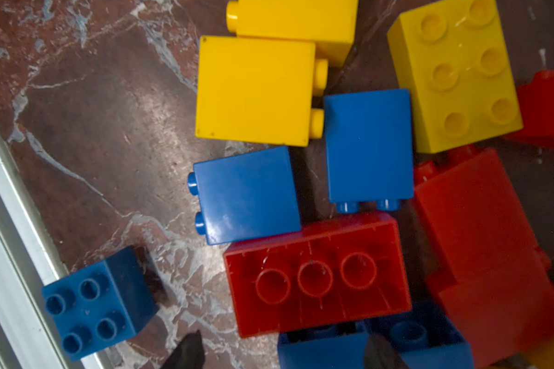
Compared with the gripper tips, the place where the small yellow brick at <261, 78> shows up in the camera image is higher.
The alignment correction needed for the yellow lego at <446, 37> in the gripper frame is 6.0 cm right and 7.7 cm up.
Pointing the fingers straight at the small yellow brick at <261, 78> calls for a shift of 0.5 cm left and 6.6 cm up.
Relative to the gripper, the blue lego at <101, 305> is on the left.
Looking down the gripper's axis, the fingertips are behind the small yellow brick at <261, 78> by 4.4 cm.
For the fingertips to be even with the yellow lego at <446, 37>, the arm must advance 5.5 cm.
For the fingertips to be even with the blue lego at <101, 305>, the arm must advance 2.9 cm.
